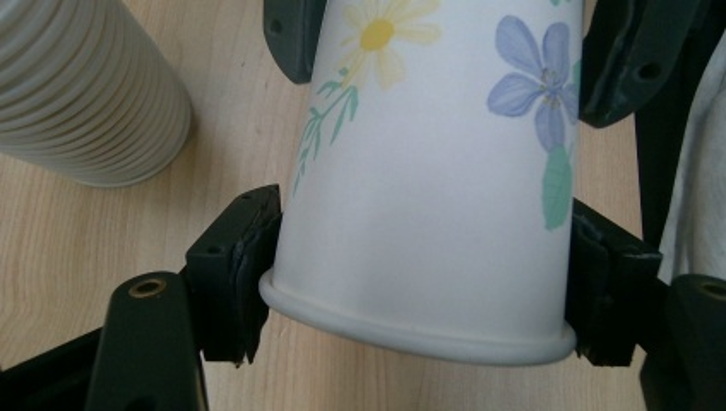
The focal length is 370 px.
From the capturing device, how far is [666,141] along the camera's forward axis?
0.215 m

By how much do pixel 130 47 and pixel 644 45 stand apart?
15.1 cm

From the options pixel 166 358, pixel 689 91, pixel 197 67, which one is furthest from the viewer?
pixel 689 91

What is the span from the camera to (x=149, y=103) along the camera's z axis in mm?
150

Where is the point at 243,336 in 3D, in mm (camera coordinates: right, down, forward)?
(-23, 26, 72)

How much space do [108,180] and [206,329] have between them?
135mm

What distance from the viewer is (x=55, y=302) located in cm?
16.7

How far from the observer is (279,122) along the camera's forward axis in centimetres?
19.3

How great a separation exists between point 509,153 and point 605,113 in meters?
0.035

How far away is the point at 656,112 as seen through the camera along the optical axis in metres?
0.220

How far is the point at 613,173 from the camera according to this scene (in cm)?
20.4

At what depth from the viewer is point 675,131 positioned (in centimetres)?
21.6

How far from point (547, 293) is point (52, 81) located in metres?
0.137

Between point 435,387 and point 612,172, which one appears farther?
point 612,172

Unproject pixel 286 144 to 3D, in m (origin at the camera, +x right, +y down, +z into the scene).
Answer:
(-0.039, -0.031, 0.190)

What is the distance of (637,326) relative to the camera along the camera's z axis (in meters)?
0.068

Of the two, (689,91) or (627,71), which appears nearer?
(627,71)

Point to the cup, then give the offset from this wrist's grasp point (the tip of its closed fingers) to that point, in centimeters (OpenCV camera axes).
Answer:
[428, 189], offset (-0.1, -0.4, -6.0)
